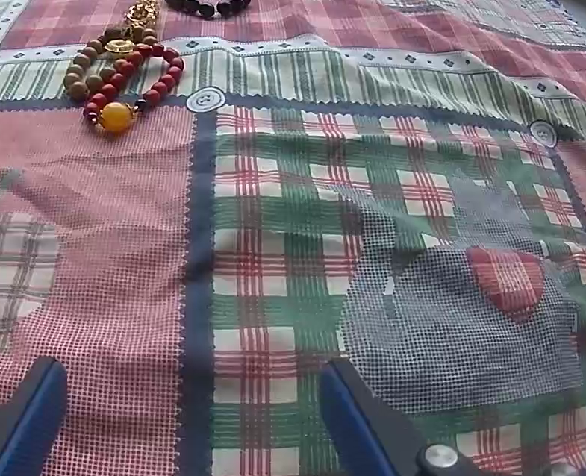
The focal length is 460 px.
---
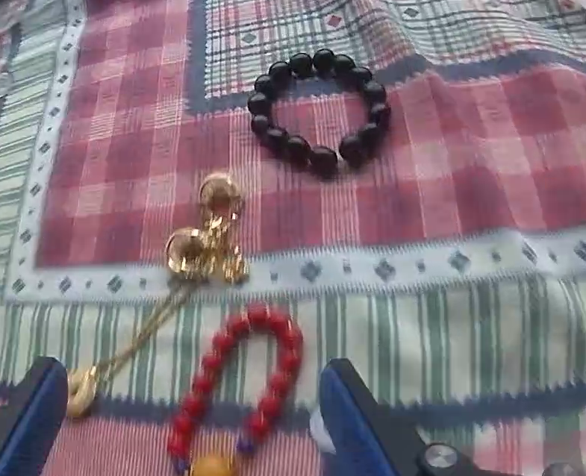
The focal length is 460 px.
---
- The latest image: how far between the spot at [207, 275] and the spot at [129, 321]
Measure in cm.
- About 4.7 centimeters
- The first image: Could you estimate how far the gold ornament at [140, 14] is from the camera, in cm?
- About 31.4 centimeters
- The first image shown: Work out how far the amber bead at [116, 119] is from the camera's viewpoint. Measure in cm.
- About 23.7 centimeters
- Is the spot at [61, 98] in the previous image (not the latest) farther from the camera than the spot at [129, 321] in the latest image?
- Yes
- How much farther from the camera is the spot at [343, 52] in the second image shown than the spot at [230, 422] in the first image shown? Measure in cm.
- 8.4 centimeters
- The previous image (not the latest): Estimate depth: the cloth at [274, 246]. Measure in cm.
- About 21.1 centimeters
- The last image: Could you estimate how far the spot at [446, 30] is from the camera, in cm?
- About 23.6 centimeters
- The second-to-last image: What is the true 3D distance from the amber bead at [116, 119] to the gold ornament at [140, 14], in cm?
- About 13.4 centimeters
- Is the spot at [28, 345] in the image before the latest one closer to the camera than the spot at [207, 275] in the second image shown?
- Yes
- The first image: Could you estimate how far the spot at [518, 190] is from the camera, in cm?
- About 26.7 centimeters
